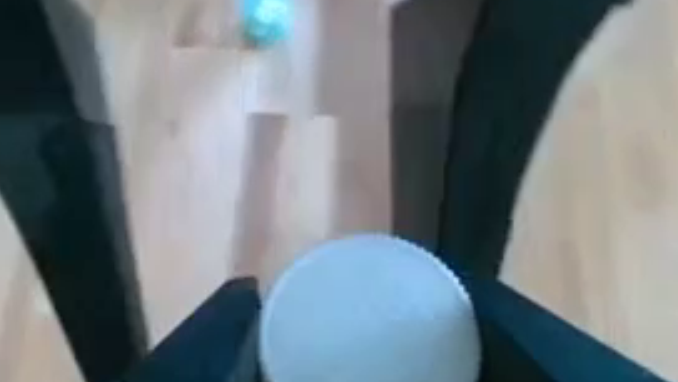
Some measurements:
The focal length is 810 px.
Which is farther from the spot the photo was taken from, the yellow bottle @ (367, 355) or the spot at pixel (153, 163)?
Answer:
Comparing how far the yellow bottle @ (367, 355) and the spot at pixel (153, 163) are from the camera, the farther is the spot at pixel (153, 163).
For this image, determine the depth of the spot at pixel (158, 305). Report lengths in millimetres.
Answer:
In camera coordinates, the spot at pixel (158, 305) has a depth of 359 mm.
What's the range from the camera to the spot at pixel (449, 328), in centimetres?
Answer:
The spot at pixel (449, 328) lies at roughly 9.6 cm from the camera.
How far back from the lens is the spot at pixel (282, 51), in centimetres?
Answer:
In camera coordinates, the spot at pixel (282, 51) has a depth of 42.8 cm.
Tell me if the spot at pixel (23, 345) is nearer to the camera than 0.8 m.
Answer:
yes
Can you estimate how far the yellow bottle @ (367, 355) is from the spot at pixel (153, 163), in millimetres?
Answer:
In the real scene, the spot at pixel (153, 163) and the yellow bottle @ (367, 355) are separated by 316 mm, point to point.
